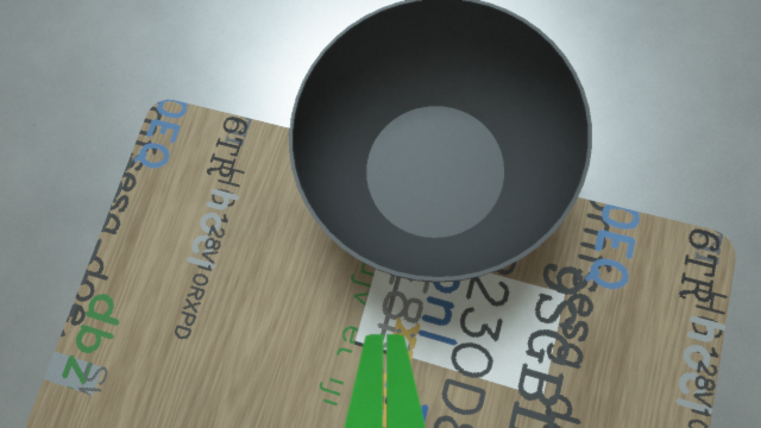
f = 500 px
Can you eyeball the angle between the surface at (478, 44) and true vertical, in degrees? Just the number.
18
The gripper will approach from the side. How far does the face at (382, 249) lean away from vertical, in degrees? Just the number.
32
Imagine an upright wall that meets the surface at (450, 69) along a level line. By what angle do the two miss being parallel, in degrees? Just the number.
36
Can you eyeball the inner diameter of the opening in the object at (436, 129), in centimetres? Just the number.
9.6
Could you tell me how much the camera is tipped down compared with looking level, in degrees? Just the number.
77
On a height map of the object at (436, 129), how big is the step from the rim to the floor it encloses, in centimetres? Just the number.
4.5
